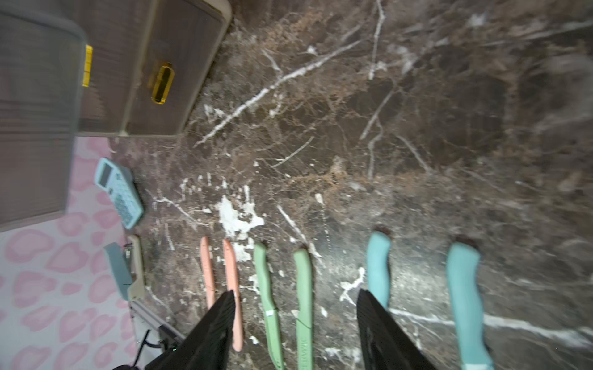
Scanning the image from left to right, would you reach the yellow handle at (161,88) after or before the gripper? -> Before
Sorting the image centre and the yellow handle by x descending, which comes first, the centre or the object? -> The centre
